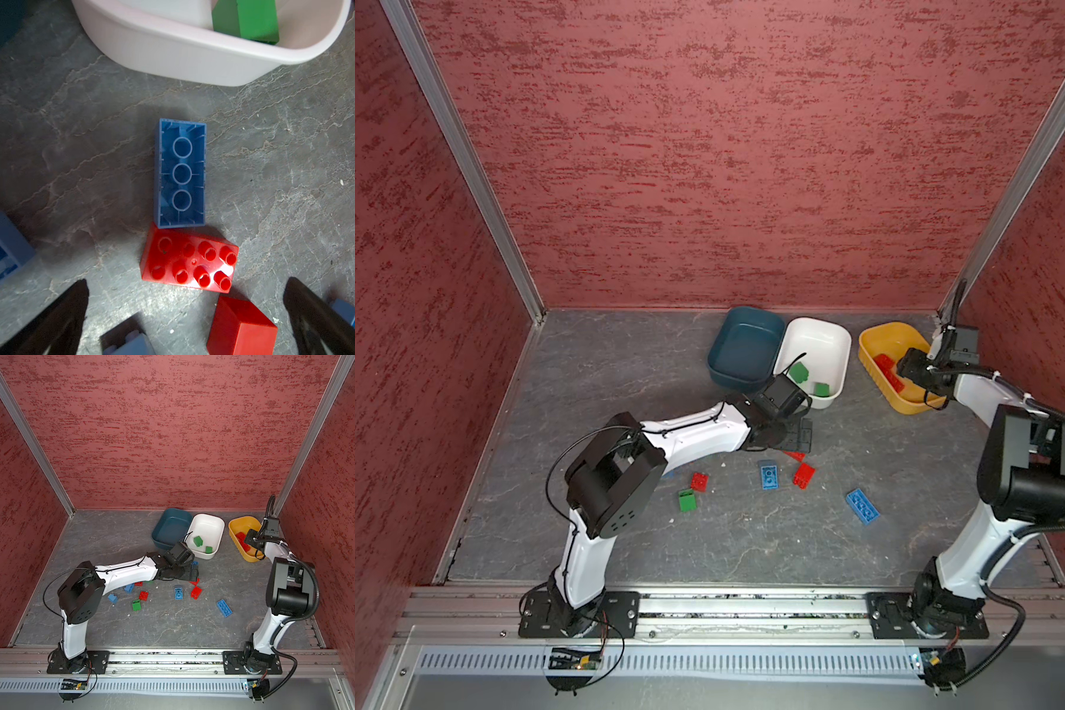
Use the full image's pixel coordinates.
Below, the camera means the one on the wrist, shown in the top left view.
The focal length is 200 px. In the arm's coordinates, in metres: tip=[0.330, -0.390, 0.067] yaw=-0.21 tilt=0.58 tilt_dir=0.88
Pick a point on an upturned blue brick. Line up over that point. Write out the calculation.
Upturned blue brick: pixel (179, 174)
Going straight down, the gripper lands at: (168, 263)
Offset right in the picture ~ 0.007 m
Offset up in the picture ~ 0.054 m
Picture right, in the arm's axes = (cos(yaw), sin(yaw)) = (cos(-0.21), sin(-0.21)) = (0.978, -0.208)
Picture up, in the arm's axes = (-sin(yaw), cos(yaw)) = (0.208, 0.978)
Move = offset right * picture right + offset up * picture up = 0.007 * (0.978, -0.208) + 0.054 * (0.208, 0.978) = (0.018, 0.051) m
New position = tip + move = (0.330, -0.390) + (0.018, 0.051) = (0.348, -0.339) m
Distance to move = sqrt(0.018**2 + 0.051**2) = 0.054 m
Already lined up (within 0.02 m)? 0.054 >= 0.02, so no
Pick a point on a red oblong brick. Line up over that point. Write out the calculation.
Red oblong brick: pixel (189, 264)
Going straight down, the gripper lands at: (168, 263)
Offset right in the picture ~ 0.014 m
Offset up in the picture ~ -0.002 m
Picture right, in the arm's axes = (cos(yaw), sin(yaw)) = (cos(-0.21), sin(-0.21)) = (0.978, -0.208)
Picture up, in the arm's axes = (-sin(yaw), cos(yaw)) = (0.208, 0.978)
Move = offset right * picture right + offset up * picture up = 0.014 * (0.978, -0.208) + (-0.002) * (0.208, 0.978) = (0.013, -0.005) m
New position = tip + move = (0.330, -0.390) + (0.013, -0.005) = (0.343, -0.395) m
Distance to move = sqrt(0.013**2 + (-0.005)**2) = 0.014 m
Already lined up (within 0.02 m)? 0.014 < 0.02, so yes
